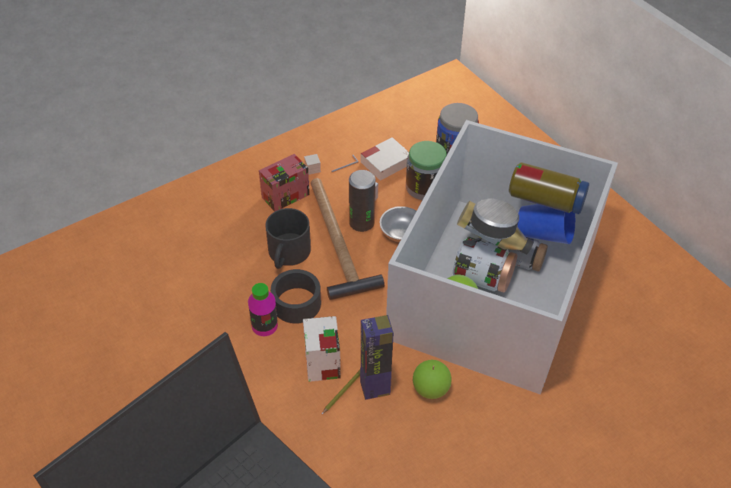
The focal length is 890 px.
i need the depth for point (385, 255)
Answer in a sentence. Its depth is about 1.80 m.
Range to the box located at (284, 182)? Tell me briefly. About 1.83 m.
Using depth, how far is the cube located at (312, 164) from point (536, 117)? Answer in a sentence. It comes to 0.55 m.
Relative to the jar located at (548, 188), how far back does the cube located at (312, 164) sit? Answer in a sentence. The cube located at (312, 164) is farther by 0.30 m.
What's the depth to the hammer located at (342, 252)? Tell me briefly. Approximately 1.77 m.
